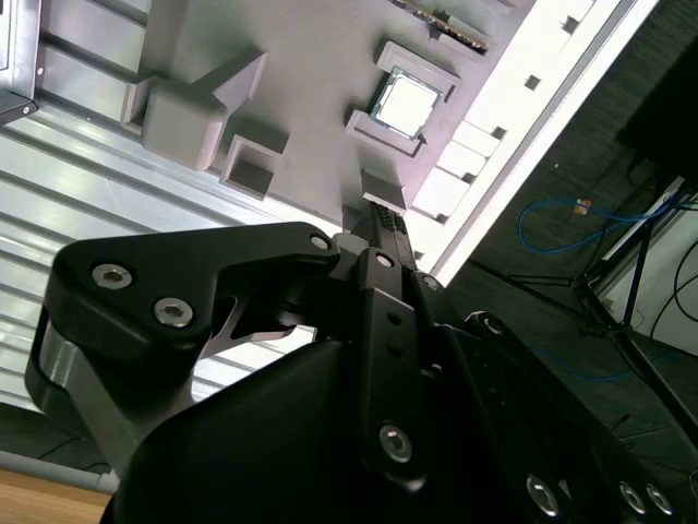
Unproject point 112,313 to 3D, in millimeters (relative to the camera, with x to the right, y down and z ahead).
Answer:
(-38, 9, 69)

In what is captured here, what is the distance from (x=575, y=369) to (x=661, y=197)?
2.861ft

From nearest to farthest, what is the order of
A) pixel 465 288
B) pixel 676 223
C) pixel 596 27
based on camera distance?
pixel 596 27, pixel 676 223, pixel 465 288

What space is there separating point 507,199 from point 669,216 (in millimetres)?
1089

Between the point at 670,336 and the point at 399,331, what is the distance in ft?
5.509

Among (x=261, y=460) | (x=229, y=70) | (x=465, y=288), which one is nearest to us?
(x=261, y=460)

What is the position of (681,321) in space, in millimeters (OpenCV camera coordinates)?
(1057, 197, 1354)

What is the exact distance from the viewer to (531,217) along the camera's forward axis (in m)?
1.316

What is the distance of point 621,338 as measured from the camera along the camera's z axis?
1.082m

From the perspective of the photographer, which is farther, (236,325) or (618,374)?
(618,374)

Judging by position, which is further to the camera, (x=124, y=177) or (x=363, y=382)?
(x=124, y=177)

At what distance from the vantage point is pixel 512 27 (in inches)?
10.90

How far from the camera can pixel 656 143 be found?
1.156 m

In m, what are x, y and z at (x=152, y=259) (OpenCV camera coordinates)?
(-0.038, 0.000, 0.084)

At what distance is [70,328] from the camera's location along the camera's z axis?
72 millimetres

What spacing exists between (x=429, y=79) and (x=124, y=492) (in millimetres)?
289

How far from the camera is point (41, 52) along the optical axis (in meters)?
0.291

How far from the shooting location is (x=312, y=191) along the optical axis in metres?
0.340

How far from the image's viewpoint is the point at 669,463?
2014 mm

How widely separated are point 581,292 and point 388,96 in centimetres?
119.6

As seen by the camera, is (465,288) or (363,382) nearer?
(363,382)

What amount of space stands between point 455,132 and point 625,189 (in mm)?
1193

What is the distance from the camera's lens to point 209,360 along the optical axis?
449 mm
